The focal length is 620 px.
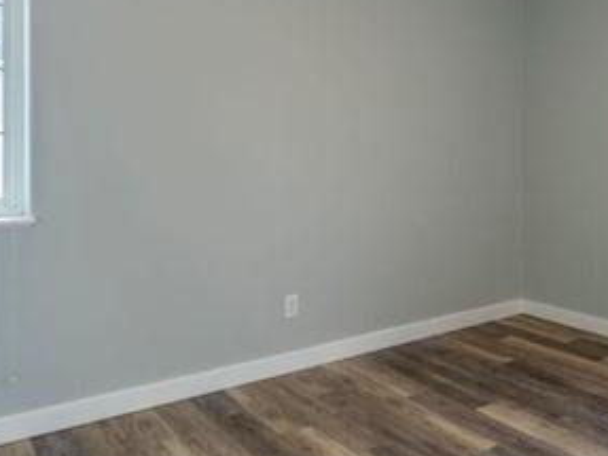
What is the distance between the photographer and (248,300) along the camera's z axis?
10.8ft

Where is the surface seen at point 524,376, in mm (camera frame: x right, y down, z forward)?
(1136, 755, 3110)

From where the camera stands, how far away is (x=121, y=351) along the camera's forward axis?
9.92 ft

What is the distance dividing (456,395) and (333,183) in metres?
1.28

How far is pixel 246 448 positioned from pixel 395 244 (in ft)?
4.98

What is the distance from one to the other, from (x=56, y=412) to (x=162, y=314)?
54 cm

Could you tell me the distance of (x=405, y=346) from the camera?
3.70 m

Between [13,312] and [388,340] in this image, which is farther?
[388,340]

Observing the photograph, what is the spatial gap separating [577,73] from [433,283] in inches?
64.3

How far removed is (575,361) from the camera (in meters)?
3.25

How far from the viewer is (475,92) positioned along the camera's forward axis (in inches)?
154

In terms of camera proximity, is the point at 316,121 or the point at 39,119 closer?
the point at 39,119

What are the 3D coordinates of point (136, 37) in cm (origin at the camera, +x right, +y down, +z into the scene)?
(-71, -86, 286)

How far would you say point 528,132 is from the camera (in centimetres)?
406

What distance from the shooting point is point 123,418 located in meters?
2.99

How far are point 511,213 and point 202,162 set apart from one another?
7.19 feet

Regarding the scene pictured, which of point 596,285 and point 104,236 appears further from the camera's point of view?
point 596,285

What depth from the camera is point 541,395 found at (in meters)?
2.87

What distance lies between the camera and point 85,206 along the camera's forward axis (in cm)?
288

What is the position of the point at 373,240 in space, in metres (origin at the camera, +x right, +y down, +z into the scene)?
(0.43, 0.07, 3.62)

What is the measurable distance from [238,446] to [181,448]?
8.6 inches
